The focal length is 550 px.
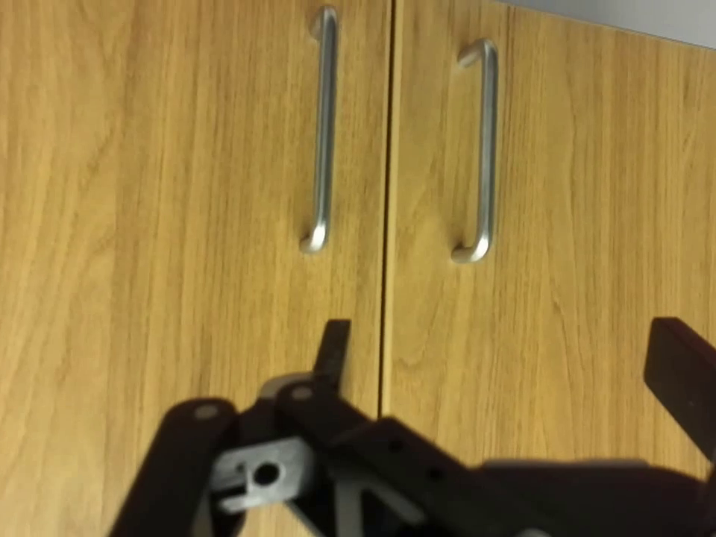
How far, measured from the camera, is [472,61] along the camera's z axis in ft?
0.893

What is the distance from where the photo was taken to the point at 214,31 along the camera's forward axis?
246mm

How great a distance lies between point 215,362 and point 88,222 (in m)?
0.077

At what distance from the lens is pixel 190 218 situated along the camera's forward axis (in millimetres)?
241

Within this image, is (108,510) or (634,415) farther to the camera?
(634,415)

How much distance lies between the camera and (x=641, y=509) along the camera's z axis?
0.272ft

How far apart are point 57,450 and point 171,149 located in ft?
0.428

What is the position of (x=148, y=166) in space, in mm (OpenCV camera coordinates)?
(-88, -43, 237)

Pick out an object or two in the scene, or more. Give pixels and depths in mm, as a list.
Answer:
- metal bar handle [326,134]: 228 mm
- like handle [488,157]: 249 mm

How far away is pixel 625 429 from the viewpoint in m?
0.303

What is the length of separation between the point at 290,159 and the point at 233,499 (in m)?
0.173

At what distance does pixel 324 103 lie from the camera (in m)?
0.228

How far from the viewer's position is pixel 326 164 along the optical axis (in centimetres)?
22.8

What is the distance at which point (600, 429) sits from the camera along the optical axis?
0.977ft

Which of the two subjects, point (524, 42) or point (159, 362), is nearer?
point (159, 362)

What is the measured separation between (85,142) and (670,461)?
347 mm

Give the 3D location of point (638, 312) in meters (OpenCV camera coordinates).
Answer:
(0.162, 0.026, 0.307)

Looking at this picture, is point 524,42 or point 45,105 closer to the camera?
point 45,105
